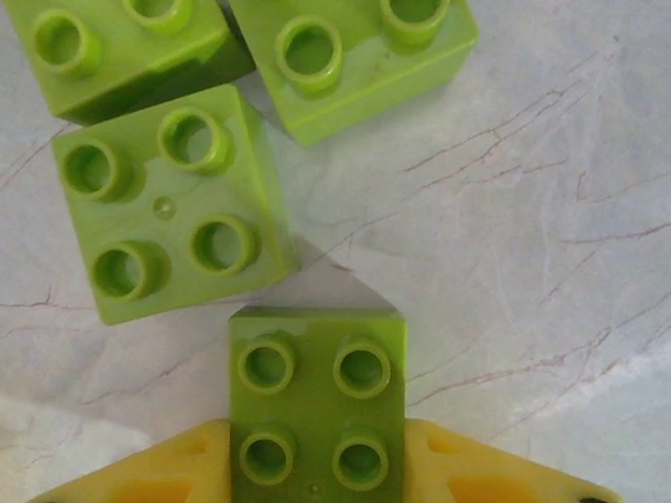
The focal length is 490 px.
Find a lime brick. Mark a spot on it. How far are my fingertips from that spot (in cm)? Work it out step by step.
Where the fingertips would meet: at (317, 450), depth ≈ 9.3 cm
Lime brick: at (173, 193), depth ≈ 7.4 cm
Forward = object depth − fingertip depth = 7.4 − 9.3 = -1.9 cm
Right of the fingertips ≈ -2.2 cm
Down from the fingertips ≈ -4.6 cm
Distance = √(forward² + right² + down²) = √((-1.9)² + (-2.2)² + (-4.6)²) = 5.4 cm
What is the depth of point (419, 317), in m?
0.093
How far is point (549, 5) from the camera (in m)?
0.086
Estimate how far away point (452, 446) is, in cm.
7.9
